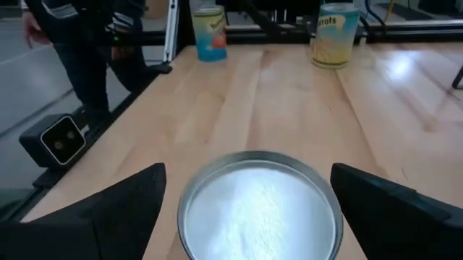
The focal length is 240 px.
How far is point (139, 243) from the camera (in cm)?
8.2
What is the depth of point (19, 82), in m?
2.348
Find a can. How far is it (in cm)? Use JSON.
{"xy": [340, 14], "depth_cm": 37.7}
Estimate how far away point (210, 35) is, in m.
0.463
